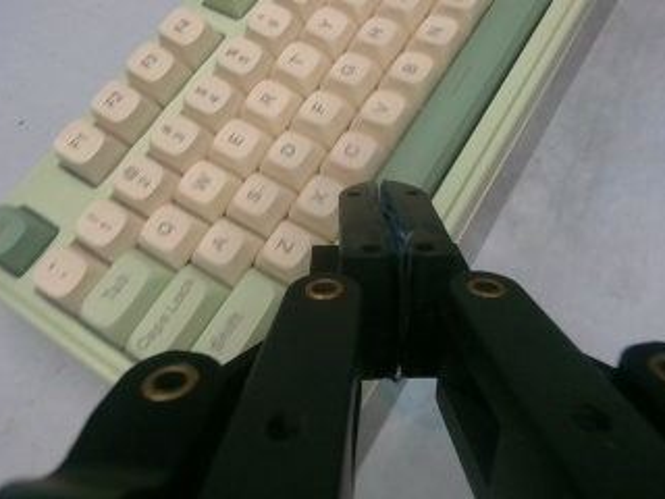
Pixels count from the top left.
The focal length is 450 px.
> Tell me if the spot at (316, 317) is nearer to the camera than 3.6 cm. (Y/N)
N
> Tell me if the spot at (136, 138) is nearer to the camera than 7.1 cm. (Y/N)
N
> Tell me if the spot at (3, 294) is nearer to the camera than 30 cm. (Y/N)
Y
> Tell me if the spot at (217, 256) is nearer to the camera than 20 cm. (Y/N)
Y
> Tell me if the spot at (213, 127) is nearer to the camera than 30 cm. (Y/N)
Y
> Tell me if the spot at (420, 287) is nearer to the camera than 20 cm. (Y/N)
Y
